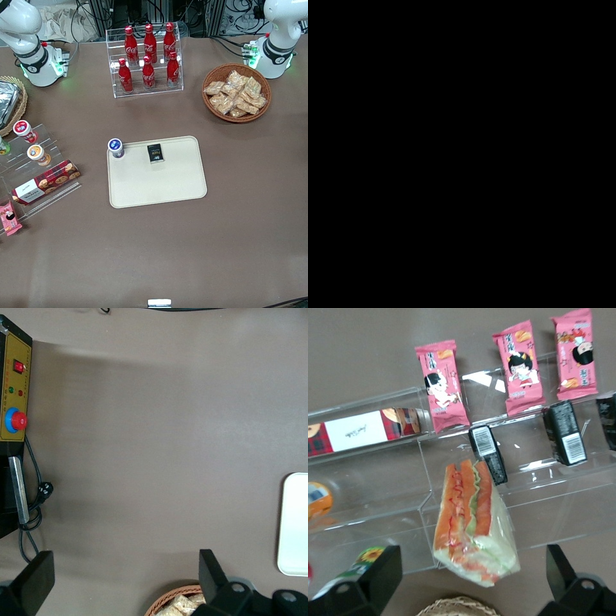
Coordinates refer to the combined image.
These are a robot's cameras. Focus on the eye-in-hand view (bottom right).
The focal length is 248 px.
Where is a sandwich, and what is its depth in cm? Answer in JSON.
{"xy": [470, 523], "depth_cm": 19.3}
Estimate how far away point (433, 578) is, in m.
0.46
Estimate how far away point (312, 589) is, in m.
0.30
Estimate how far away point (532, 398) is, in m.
0.35
